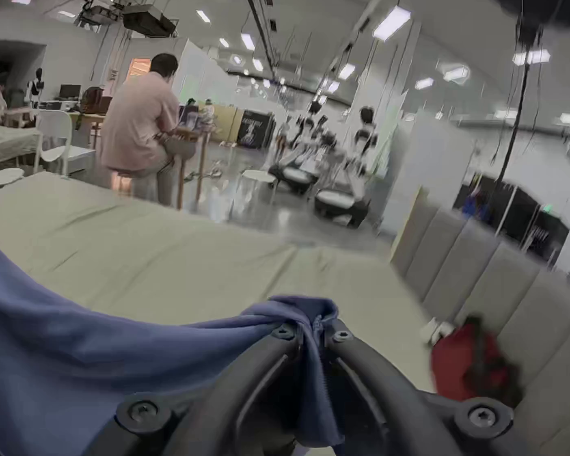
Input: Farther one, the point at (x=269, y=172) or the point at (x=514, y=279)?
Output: the point at (x=269, y=172)
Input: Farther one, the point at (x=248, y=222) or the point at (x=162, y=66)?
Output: the point at (x=248, y=222)
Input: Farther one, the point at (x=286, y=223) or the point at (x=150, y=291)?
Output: the point at (x=286, y=223)
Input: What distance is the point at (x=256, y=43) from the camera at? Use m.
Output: 5.78m
